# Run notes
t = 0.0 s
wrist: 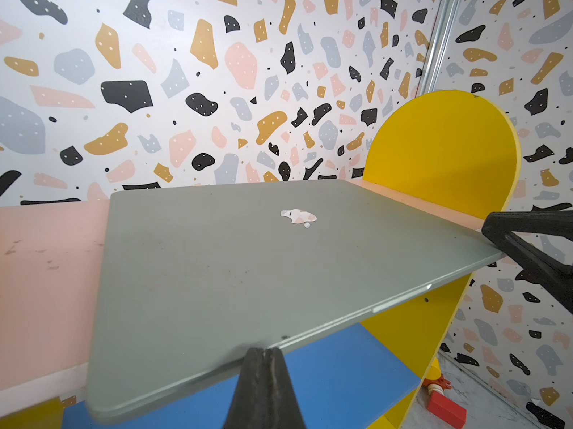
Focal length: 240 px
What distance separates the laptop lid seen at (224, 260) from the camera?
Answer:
14.3 cm
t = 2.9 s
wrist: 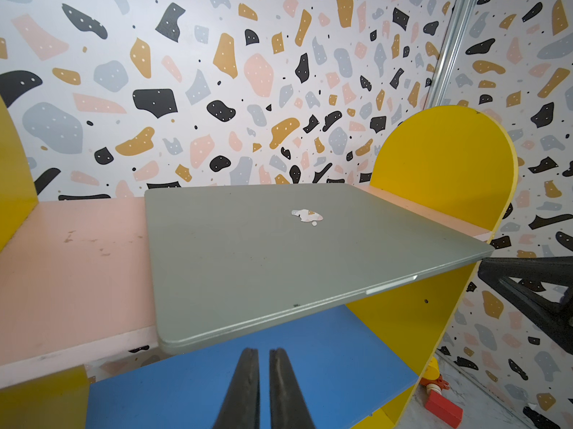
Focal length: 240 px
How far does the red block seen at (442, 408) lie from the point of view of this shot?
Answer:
50.7 cm
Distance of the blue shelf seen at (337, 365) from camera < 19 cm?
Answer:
no
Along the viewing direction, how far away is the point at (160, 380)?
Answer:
34.4 cm
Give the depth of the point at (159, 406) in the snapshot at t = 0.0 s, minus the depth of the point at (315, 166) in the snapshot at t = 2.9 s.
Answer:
-45.2 cm
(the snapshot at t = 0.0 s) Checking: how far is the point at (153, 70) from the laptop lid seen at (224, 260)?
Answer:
29.4 cm
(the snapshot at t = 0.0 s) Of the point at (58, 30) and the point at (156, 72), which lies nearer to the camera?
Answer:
the point at (58, 30)
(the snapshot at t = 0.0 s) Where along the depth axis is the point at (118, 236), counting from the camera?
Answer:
15.3 cm
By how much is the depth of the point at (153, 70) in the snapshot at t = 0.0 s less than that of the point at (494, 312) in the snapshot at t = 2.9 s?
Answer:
31.7 cm
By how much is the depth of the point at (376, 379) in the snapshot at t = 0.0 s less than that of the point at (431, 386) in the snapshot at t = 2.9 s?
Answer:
15.3 cm
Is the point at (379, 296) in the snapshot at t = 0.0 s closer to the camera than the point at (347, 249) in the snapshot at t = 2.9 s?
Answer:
yes
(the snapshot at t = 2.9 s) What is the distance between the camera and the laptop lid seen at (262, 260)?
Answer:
16.2 cm
